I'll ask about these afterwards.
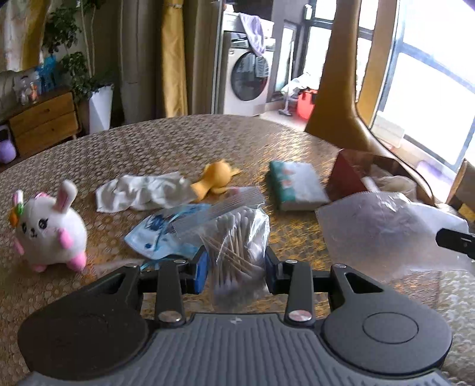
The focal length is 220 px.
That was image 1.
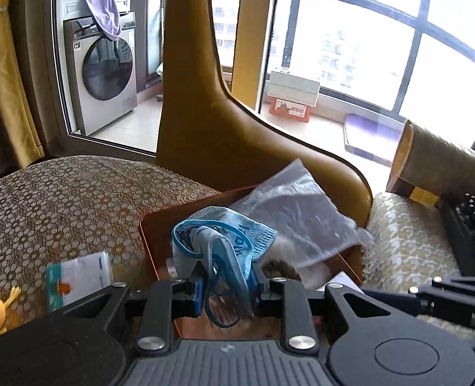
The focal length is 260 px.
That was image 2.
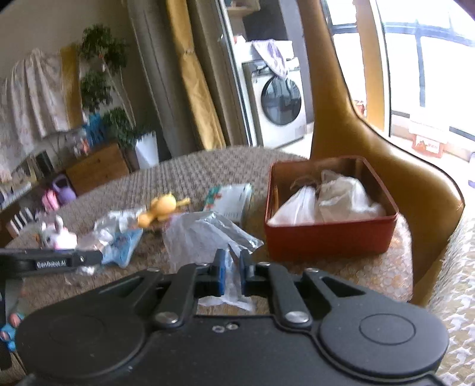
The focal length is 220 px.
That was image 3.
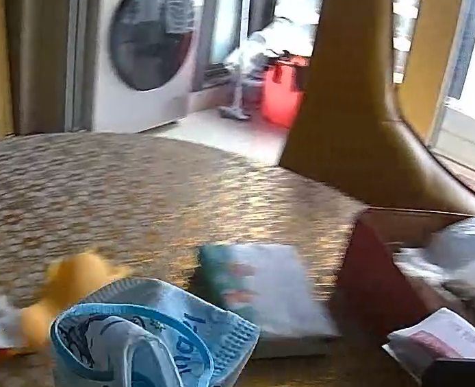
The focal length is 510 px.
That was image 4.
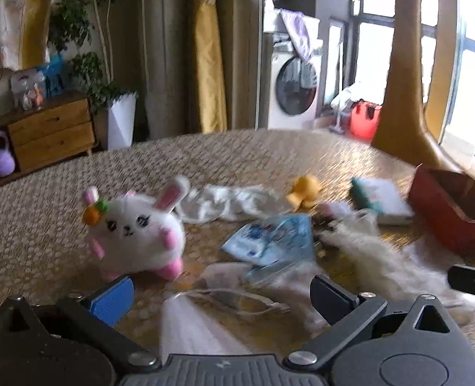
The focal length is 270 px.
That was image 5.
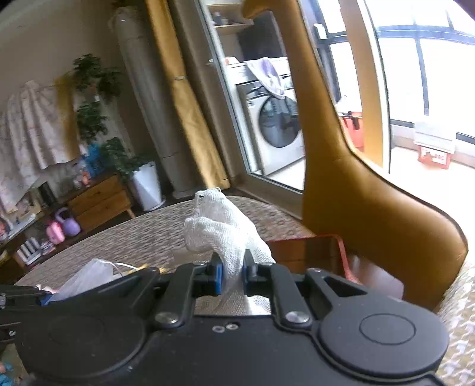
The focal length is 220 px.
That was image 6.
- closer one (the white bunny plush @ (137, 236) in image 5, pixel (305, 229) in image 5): white bunny plush @ (137, 236) in image 5
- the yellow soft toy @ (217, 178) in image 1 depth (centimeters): 35.4
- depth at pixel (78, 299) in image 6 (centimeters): 5.6
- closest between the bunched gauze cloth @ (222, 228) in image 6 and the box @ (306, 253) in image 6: bunched gauze cloth
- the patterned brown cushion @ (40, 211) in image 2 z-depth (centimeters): 33.2
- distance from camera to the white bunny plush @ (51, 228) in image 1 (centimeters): 18.0
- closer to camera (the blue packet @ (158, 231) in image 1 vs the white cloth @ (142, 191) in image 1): blue packet
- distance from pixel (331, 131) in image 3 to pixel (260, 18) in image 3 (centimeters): 197.2
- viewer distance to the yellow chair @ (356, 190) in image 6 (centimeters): 56.9
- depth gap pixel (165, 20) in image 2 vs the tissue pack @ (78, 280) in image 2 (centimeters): 29.2
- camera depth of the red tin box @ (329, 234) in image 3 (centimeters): 25.4
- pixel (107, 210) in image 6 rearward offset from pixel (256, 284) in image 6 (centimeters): 156.3
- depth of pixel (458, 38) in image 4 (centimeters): 97.4
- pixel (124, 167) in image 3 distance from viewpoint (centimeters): 167.8
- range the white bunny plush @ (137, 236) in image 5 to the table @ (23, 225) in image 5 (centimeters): 28.2
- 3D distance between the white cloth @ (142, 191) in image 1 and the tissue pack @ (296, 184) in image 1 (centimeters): 25.1
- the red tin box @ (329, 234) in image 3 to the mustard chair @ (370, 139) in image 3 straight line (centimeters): 54.0
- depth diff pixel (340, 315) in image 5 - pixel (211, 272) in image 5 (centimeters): -17.6
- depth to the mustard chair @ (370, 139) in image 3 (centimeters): 60.3
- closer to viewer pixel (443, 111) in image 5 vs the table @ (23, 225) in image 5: table @ (23, 225) in image 5
